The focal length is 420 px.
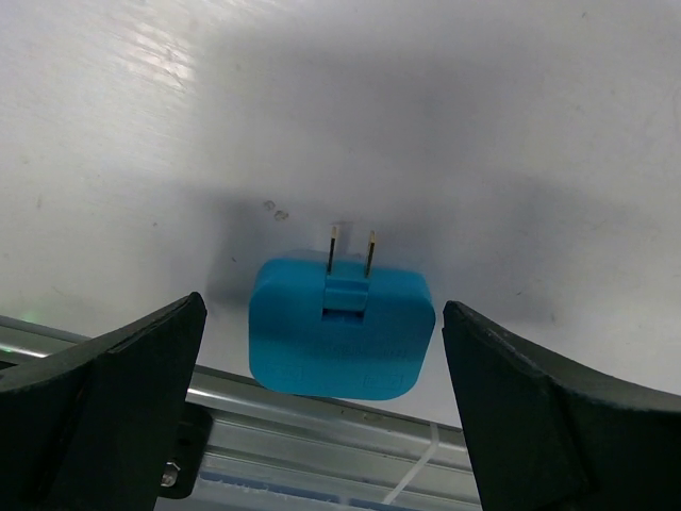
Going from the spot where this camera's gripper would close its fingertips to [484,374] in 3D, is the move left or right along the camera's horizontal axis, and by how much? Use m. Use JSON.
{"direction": "right", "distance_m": 0.043}

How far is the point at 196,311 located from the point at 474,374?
92mm

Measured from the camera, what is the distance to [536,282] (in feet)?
0.50

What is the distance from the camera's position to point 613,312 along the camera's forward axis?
161 mm

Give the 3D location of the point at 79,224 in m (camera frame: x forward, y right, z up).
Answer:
(0.141, -0.089, 0.012)

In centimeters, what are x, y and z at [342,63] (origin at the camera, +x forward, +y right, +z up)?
(11.3, 0.1, 5.3)

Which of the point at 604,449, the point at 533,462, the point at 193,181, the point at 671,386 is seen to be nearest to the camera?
the point at 604,449

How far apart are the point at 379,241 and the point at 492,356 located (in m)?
0.06

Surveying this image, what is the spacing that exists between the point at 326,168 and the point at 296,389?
8.6cm

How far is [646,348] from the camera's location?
0.17 metres

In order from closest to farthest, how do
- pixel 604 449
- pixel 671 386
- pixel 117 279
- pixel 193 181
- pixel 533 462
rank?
1. pixel 604 449
2. pixel 533 462
3. pixel 193 181
4. pixel 117 279
5. pixel 671 386

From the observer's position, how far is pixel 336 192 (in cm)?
13.4

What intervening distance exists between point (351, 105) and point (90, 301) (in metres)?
0.12

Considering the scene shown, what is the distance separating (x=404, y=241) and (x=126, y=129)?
9.4 centimetres

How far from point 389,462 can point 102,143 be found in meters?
0.20

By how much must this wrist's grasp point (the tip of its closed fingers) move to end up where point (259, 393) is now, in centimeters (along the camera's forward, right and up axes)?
(4.0, -3.0, -4.4)

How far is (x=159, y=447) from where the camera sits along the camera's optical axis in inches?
4.48

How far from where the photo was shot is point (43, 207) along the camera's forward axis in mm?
138

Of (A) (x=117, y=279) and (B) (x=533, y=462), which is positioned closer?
(B) (x=533, y=462)

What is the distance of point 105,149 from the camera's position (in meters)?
0.13

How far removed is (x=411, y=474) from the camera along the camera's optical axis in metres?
0.22

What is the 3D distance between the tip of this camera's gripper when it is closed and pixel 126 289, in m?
0.07

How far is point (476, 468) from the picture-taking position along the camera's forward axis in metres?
0.11

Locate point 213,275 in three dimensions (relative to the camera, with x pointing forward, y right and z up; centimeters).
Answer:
(15.2, -4.6, -0.6)

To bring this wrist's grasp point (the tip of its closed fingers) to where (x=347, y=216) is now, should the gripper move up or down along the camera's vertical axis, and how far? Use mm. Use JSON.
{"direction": "up", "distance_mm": 31}

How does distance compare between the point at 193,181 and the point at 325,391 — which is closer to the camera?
the point at 193,181
